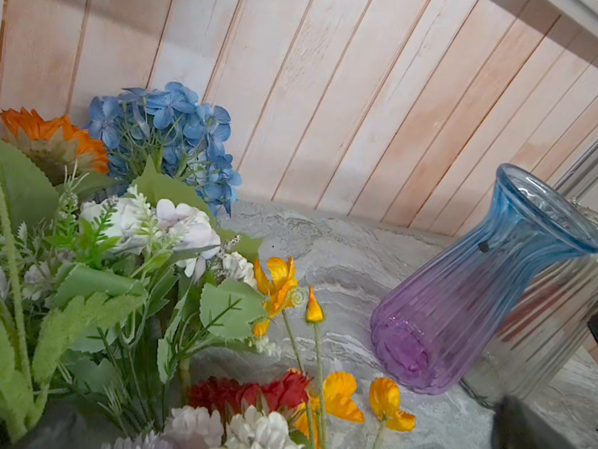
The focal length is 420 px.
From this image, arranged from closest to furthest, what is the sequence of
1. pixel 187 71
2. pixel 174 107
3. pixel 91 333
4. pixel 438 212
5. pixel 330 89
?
pixel 91 333 < pixel 174 107 < pixel 187 71 < pixel 330 89 < pixel 438 212

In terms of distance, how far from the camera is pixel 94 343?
0.839ft

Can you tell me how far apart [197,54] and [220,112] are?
0.075 metres

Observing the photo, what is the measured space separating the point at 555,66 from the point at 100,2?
62.9 centimetres

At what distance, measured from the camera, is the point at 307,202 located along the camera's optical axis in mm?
640

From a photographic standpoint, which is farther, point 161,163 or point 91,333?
point 161,163

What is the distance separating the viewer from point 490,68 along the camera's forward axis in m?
0.590

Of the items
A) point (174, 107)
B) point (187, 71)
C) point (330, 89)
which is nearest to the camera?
point (174, 107)

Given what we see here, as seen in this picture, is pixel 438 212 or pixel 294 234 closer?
pixel 294 234

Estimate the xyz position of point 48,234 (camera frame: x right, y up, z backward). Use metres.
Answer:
(-0.156, -0.005, -0.257)

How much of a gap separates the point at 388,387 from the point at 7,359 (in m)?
0.300

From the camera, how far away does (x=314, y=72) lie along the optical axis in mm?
506

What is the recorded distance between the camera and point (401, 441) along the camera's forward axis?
0.408m

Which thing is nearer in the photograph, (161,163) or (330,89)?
(161,163)

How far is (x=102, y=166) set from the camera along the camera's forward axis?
1.253 ft

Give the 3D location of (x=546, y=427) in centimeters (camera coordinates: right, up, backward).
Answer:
(4.7, -3.6, -8.5)

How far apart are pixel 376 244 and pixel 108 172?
385 mm

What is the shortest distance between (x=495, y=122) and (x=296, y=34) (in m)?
0.374

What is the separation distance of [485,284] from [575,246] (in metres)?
0.079

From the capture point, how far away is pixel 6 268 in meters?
0.248

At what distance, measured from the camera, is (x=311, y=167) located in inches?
23.65

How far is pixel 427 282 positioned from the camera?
1.401 feet

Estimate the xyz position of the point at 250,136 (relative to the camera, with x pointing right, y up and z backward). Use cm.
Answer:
(-6.4, 10.9, -53.5)
